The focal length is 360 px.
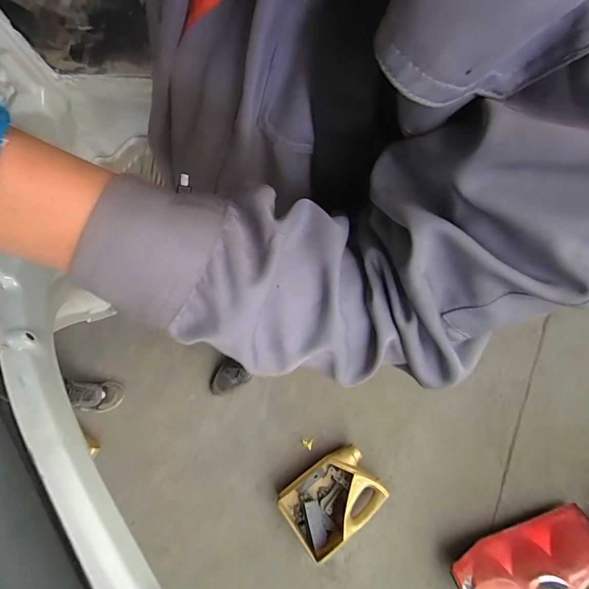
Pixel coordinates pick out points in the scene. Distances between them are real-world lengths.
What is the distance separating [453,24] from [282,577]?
4.466ft

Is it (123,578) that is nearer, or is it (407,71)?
(407,71)

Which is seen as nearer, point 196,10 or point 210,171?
point 196,10

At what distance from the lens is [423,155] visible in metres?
0.157

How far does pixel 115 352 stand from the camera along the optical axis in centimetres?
131.4

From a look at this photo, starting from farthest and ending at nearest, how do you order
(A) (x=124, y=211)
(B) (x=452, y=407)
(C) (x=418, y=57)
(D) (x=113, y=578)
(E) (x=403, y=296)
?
(B) (x=452, y=407) → (D) (x=113, y=578) → (E) (x=403, y=296) → (A) (x=124, y=211) → (C) (x=418, y=57)

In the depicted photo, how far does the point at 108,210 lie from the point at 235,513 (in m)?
1.236

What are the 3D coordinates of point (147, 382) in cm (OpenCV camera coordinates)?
(-52.7, 31.7, 126.8)

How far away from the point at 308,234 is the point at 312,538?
1.153 meters

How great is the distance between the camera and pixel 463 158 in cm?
13.3

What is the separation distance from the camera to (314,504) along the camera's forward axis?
42.90 inches

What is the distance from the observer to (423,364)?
19.1 centimetres

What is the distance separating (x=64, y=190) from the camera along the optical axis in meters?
0.130

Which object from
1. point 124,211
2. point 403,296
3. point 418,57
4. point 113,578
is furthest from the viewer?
point 113,578

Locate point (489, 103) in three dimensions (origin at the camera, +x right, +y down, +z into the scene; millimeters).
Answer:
(71, -70, 135)

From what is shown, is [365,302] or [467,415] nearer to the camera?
[365,302]

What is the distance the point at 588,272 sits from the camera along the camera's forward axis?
0.144m

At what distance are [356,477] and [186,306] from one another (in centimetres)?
108.7

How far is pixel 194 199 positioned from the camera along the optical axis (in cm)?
16.1

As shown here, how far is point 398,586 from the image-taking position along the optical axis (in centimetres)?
105.3

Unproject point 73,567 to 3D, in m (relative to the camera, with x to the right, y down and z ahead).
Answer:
(-0.196, 0.241, 0.307)

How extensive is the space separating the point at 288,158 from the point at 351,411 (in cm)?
108.9

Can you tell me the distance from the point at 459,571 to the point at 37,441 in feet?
4.031
